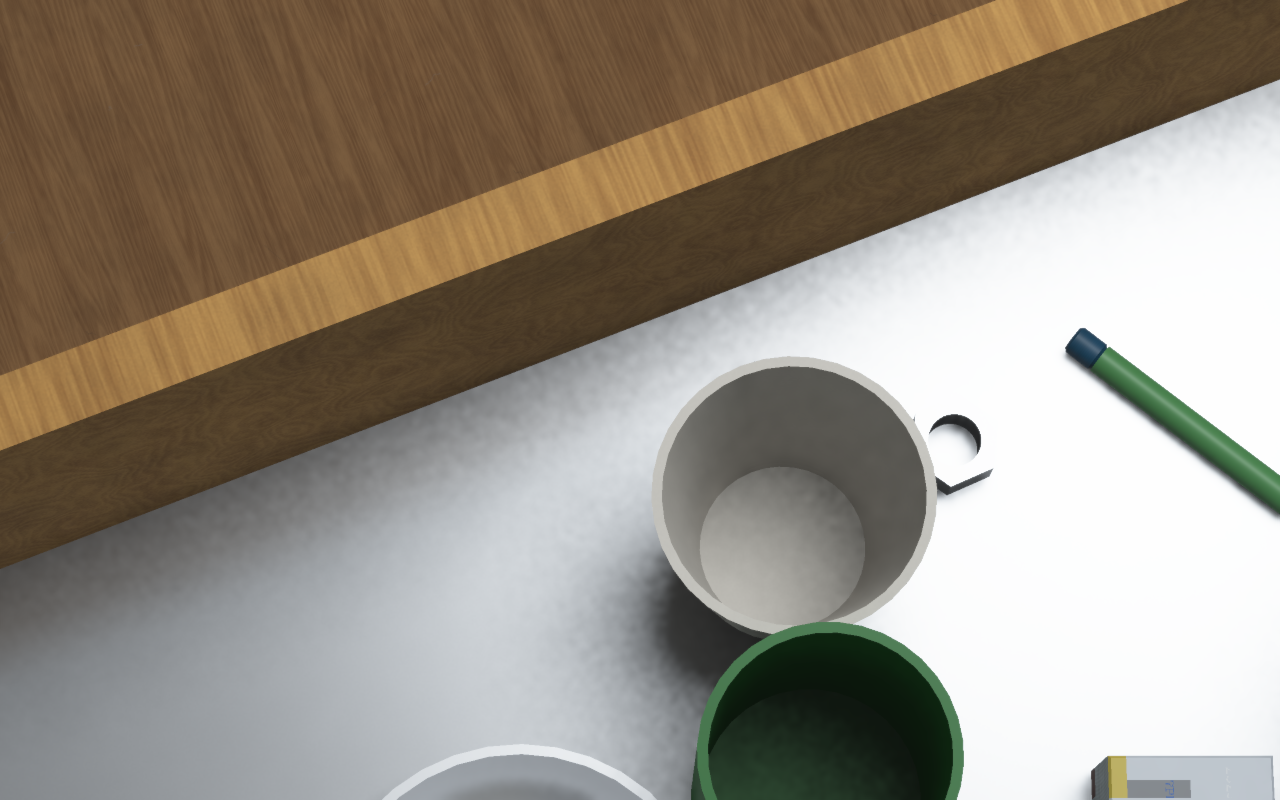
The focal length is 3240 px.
measured distance the nut at (978, 429) to the cup at (793, 495): 0.061 m
measured distance the surface at (868, 449) to the surface at (879, 664): 0.077 m
measured distance the surface at (1134, 191) to the surface at (910, 685): 0.207 m
measured distance the surface at (1068, 353) to the surface at (90, 121): 1.060 m
estimated depth of the cup at (793, 495): 1.008 m
closer one (the surface at (90, 121), the surface at (879, 664)): the surface at (879, 664)
distance camera to the nut at (978, 429): 1.004 m
